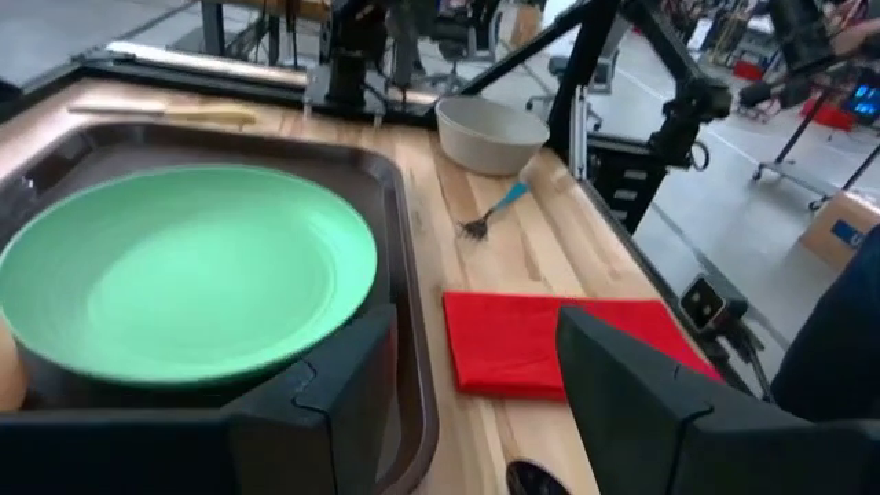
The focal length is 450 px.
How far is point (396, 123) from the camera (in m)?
0.767
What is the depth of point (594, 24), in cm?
70.1
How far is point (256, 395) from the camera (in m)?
0.063
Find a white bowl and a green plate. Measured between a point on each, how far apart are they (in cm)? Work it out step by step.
White bowl: at (487, 139), depth: about 61.6 cm
Green plate: at (184, 274), depth: about 36.6 cm
Difference across the image: about 32.5 cm
Depth difference = 61.6 - 36.6 = 25.0 cm
Distance = sqrt(difference across the image^2 + depth difference^2) = sqrt(32.5^2 + 25.0^2) = 41.0 cm
